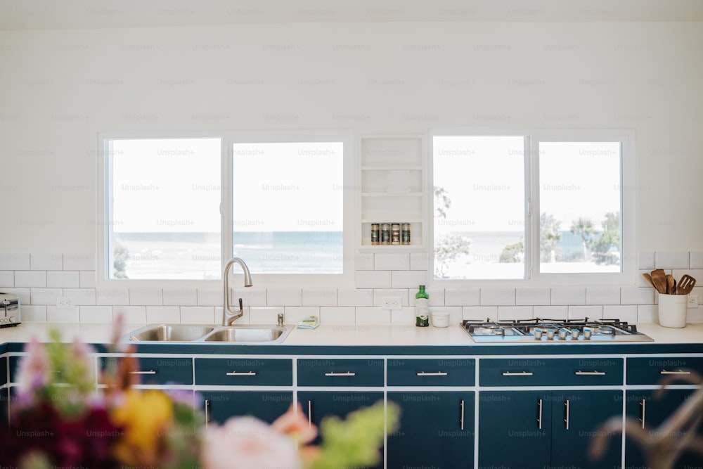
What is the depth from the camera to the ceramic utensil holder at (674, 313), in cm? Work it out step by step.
Opposite edges: (672, 294), (672, 328)
Real span across the line of sight ≈ 21.3 cm
Span in the image = 328 - 294 = 34 px
Focal length ≈ 430 px
Depth = focal length × real span / span in the image = 430 × 21.3 / 34 = 269.4 cm
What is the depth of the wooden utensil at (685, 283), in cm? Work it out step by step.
Opposite edges: (690, 275), (679, 294)
Real span across the line of sight ≈ 14.4 cm
Span in the image = √((690 - 679)² + (294 - 275)²) = 22 px
Depth = focal length × real span / span in the image = 430 × 14.4 / 22 = 281.5 cm
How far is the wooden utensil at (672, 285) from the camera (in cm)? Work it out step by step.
Opposite edges: (671, 274), (672, 294)
Real span across the line of sight ≈ 13.3 cm
Span in the image = √((672 - 671)² + (294 - 274)²) = 20 px
Depth = focal length × real span / span in the image = 430 × 13.3 / 20 = 285.9 cm
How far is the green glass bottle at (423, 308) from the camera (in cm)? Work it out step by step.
Opposite edges: (422, 284), (422, 327)
Real span across the line of sight ≈ 27.7 cm
Span in the image = 327 - 284 = 43 px
Depth = focal length × real span / span in the image = 430 × 27.7 / 43 = 277.0 cm
